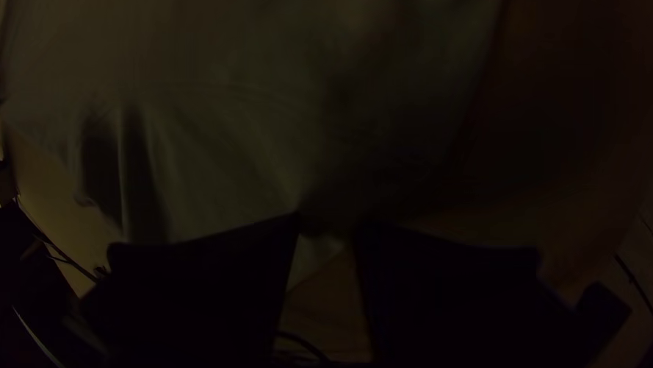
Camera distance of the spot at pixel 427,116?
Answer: 88 millimeters
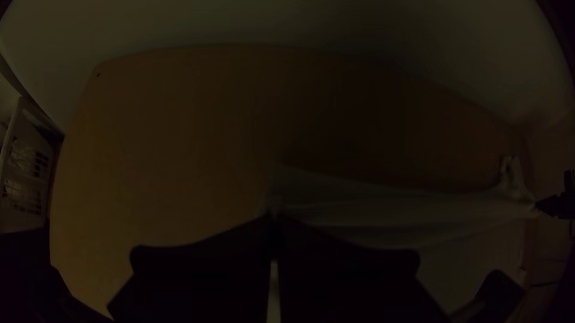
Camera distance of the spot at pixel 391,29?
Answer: 204 millimeters
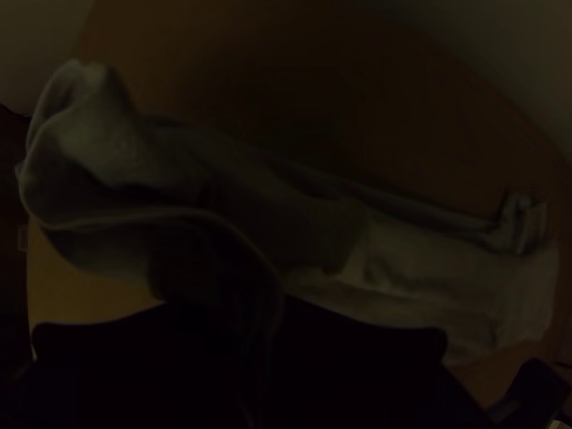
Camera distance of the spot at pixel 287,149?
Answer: 197 millimeters
